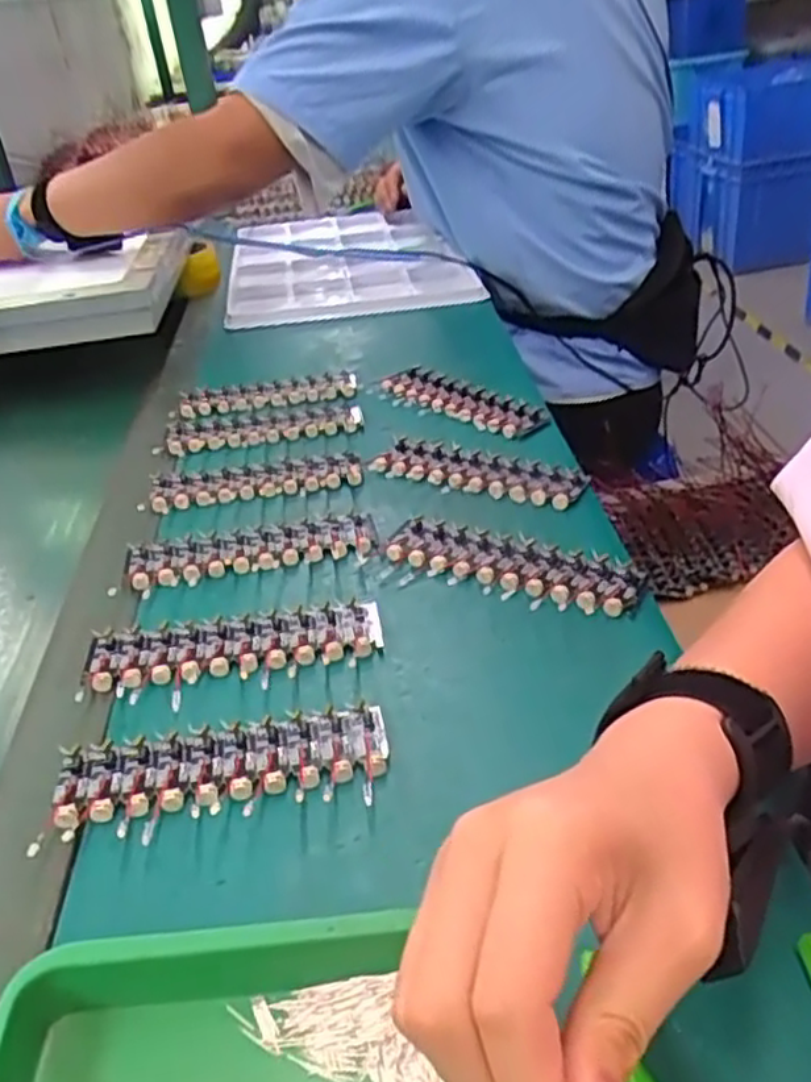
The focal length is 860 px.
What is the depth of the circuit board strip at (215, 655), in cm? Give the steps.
Edges: (85, 668), (382, 630)
True size ≈ 16.7 cm
Apparent size = √((382 − 85)² + (668 − 630)²) = 299 px
Distance = focal length × true size / apparent size = 860 × 16.7 / 299 = 48.0 cm
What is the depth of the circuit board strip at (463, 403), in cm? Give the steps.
Edges: (385, 377), (540, 430)
True size ≈ 13.7 cm
Apparent size = √((540 − 385)² + (430 − 377)²) = 164 px
Distance = focal length × true size / apparent size = 860 × 13.7 / 164 = 71.8 cm
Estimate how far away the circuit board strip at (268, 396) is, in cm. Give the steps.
Edges: (177, 406), (357, 383)
True size ≈ 16.3 cm
Apparent size = √((357 − 177)² + (406 − 383)²) = 181 px
Distance = focal length × true size / apparent size = 860 × 16.3 / 181 = 77.4 cm
